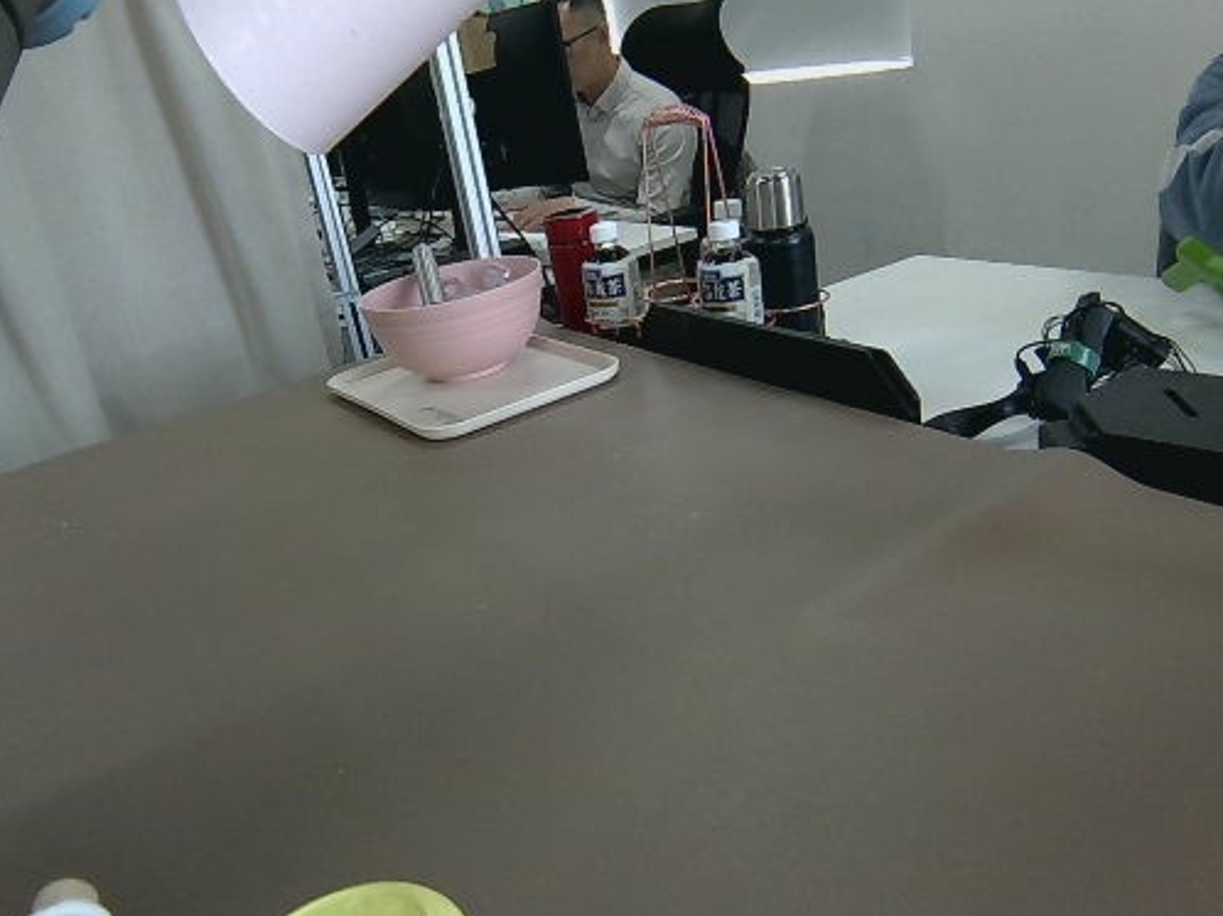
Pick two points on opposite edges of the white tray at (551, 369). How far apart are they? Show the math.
True span: about 26.4 cm
Edge pixels: (361, 406), (618, 367)
Span in the image = sqrt((618 - 361)^2 + (406 - 367)^2) = 260 px
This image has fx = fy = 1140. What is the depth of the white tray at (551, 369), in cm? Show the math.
Depth = focal length * true span / span in the image = 1140 * 26.4 / 260 = 115.8 cm
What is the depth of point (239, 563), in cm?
86.5
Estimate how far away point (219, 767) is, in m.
0.612
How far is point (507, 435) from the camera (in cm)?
101.7
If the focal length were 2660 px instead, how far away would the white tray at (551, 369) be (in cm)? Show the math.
Depth = focal length * true span / span in the image = 2660 * 26.4 / 260 = 270.1 cm
